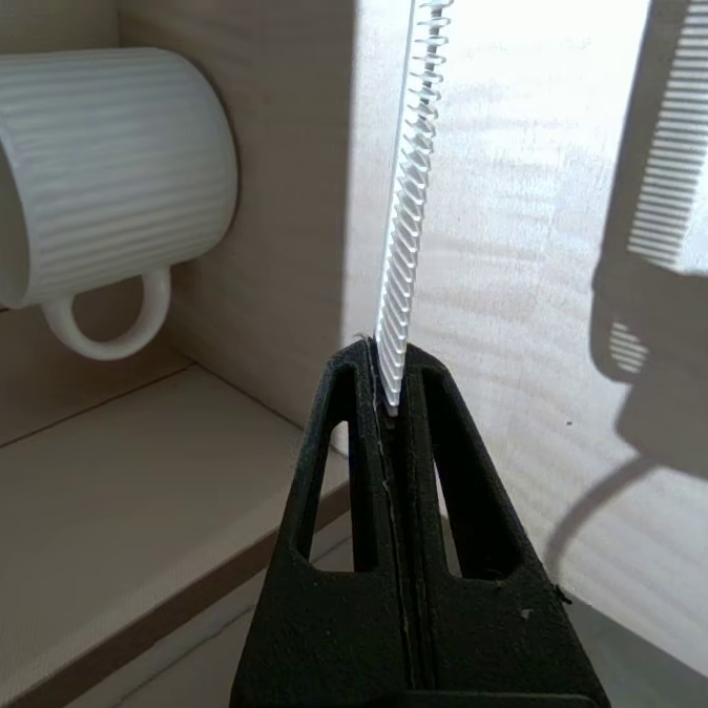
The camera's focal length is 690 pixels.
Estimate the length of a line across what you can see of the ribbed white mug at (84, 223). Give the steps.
Actual span ≈ 12.1 cm
Opposite edges: (74, 51), (92, 357)
Apparent span = √((92 - 74)² + (357 - 51)²) = 307 px
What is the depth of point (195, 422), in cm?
33.2
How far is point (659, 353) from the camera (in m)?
0.191
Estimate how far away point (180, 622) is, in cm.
24.9
